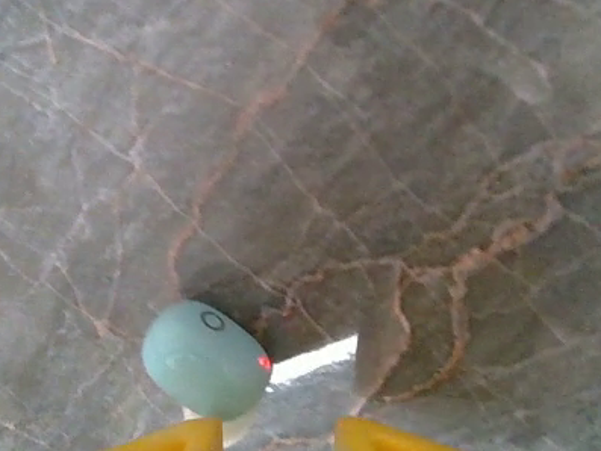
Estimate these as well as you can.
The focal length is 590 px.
**Question:** Please give distance of the table @ (468, 90) from the loose bud @ (206, 360).
**Answer:** 56 mm.

**Question:** What depth would a depth sensor at the camera report for the loose bud @ (206, 360)?
**Answer:** 93 mm.

**Question:** Could you estimate how far pixel (174, 35) is from the camera?
**Answer:** 84 mm.

**Question:** Depth of the table @ (468, 90) from the viewer?
**Answer:** 78 mm.

**Question:** Pixel (155, 282) is how far from the camera?
**Answer:** 102 mm.

**Question:** Estimate the real-world distance between pixel (174, 35) and pixel (155, 282).
**Answer:** 42 mm.

**Question:** How far apart are pixel (318, 115) and pixel (247, 318) in real space, point to point?
**Answer:** 37 mm.

